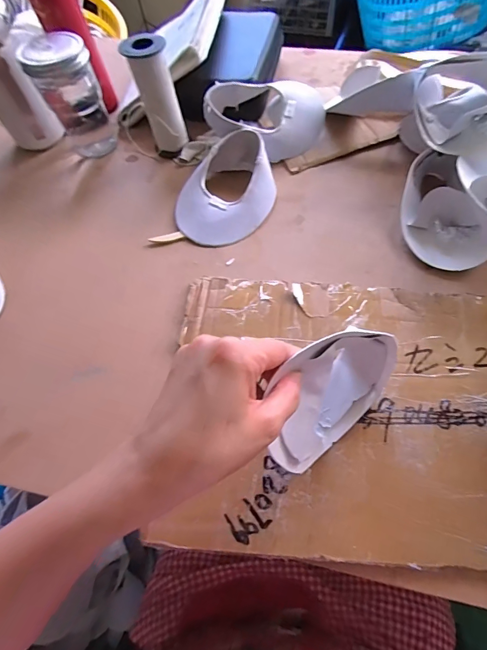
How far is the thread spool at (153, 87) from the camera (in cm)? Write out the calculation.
Edges: (133, 35), (180, 152)
Real span ≈ 18.1 cm
Apparent span = sqrt((180 - 133)^2 + (152 - 35)^2) = 126 px
Focal length ≈ 370 px
Distance from the camera = focal length * real span / apparent span = 370 * 18.1 / 126 = 53.2 cm
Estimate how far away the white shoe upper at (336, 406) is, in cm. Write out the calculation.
Edges: (390, 334), (269, 455)
Real span ≈ 13.9 cm
Apparent span = sqrt((390 - 269)^2 + (455 - 334)^2) = 171 px
Distance from the camera = focal length * real span / apparent span = 370 * 13.9 / 171 = 30.1 cm
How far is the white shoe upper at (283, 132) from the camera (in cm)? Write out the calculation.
Edges: (205, 120), (325, 118)
Real span ≈ 17.9 cm
Apparent span = sqrt((325 - 205)^2 + (120 - 118)^2) = 120 px
Distance from the camera = focal length * real span / apparent span = 370 * 17.9 / 120 = 55.2 cm
